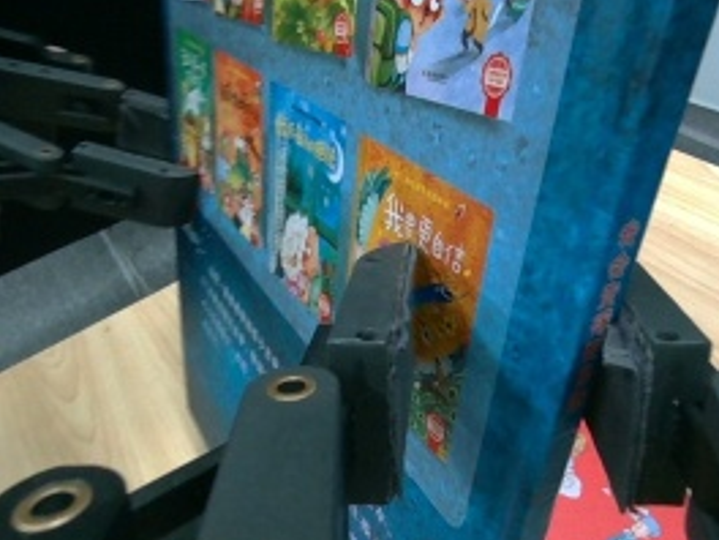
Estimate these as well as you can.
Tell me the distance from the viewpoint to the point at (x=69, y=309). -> ~142.3 cm
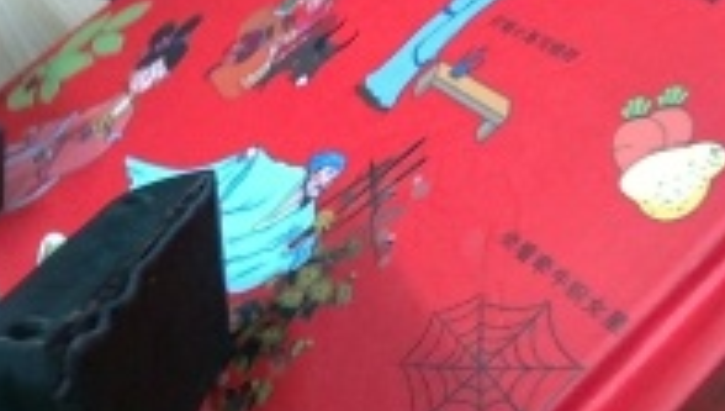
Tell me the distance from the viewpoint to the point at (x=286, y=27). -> ~14.7 cm
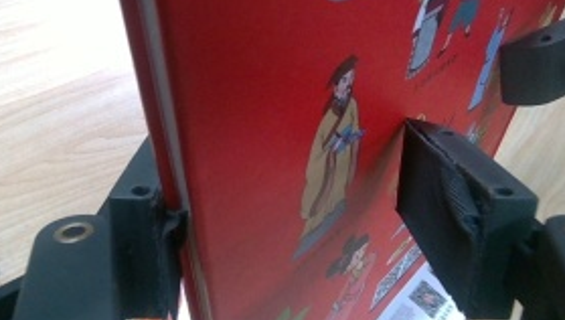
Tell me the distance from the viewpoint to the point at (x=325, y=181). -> ~8.5 cm
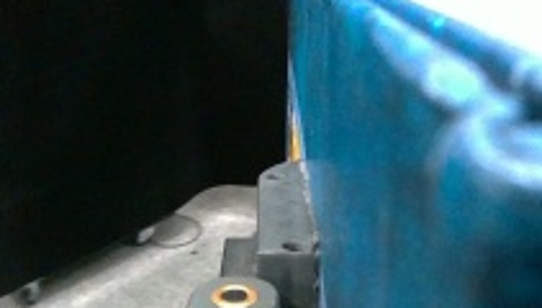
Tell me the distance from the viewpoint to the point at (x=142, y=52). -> ~147.8 cm
